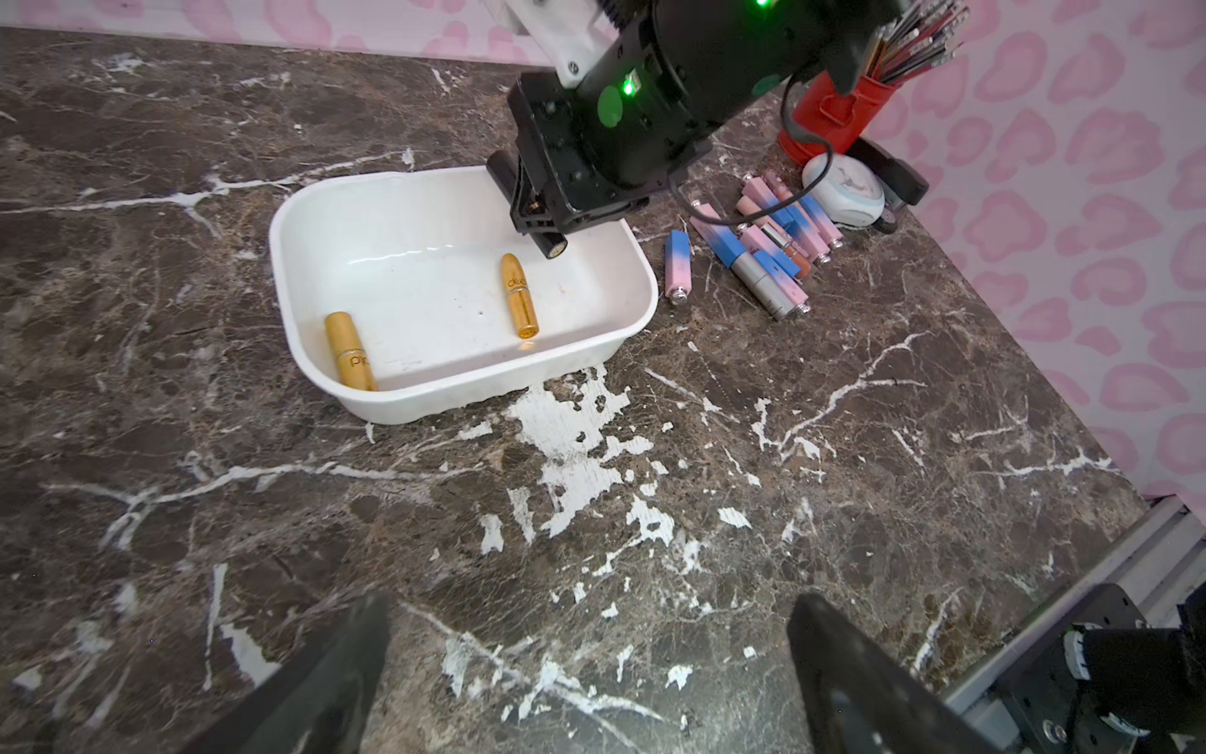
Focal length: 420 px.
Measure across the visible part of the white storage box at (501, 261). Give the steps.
Actual size: about 24.6 cm
Edges: (284, 324), (626, 225)
Size in the image = sqrt((626 - 284)^2 + (324 - 225)^2) = 356 px
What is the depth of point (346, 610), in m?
0.239
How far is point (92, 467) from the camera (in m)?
0.238
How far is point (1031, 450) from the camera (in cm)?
45.4
